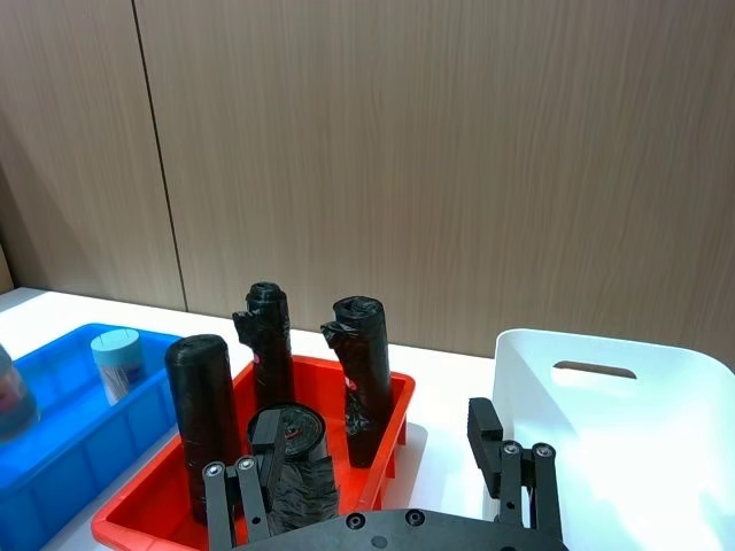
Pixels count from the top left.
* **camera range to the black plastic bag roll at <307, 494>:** 0.236 m
